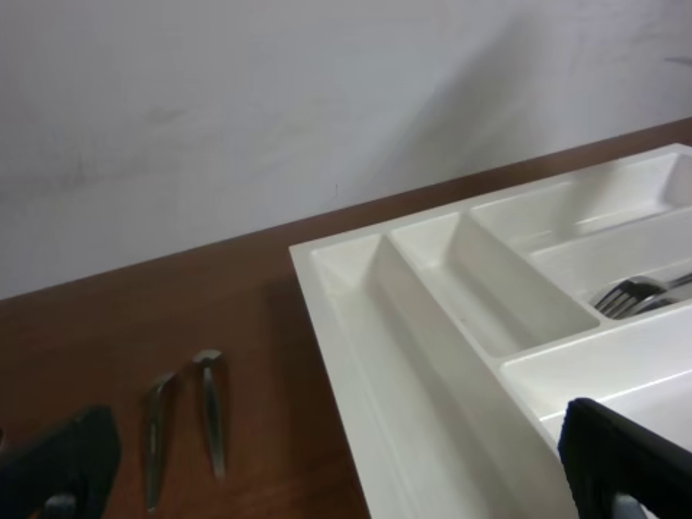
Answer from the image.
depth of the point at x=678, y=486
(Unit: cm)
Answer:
about 6.4 centimetres
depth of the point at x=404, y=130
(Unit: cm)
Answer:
about 62.0 centimetres
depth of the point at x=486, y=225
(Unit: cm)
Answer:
about 42.6 centimetres
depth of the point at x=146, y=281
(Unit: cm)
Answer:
about 55.6 centimetres
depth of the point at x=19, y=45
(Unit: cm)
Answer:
about 47.9 centimetres
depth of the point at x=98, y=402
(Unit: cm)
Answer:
about 38.1 centimetres
